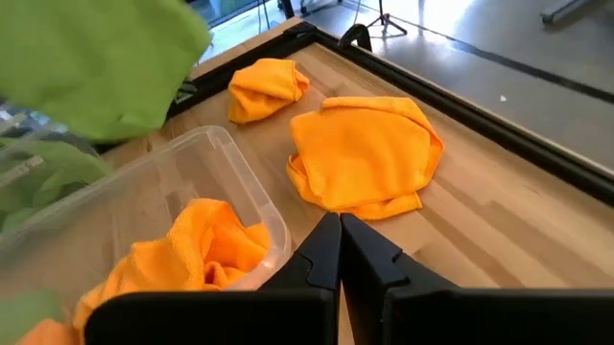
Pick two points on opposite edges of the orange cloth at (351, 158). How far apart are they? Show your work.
Real span ≈ 19.6 cm
Edge pixels: (290, 158), (439, 158)
Span in the image = 439 - 290 = 149 px
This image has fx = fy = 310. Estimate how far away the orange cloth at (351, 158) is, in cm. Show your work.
Depth = focal length × real span / span in the image = 310 × 19.6 / 149 = 40.8 cm
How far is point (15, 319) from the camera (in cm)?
29.2
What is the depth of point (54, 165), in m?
0.434
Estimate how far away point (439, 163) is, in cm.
39.0
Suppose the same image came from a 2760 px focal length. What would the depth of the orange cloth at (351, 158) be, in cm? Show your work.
Depth = focal length × real span / span in the image = 2760 × 19.6 / 149 = 363.1 cm
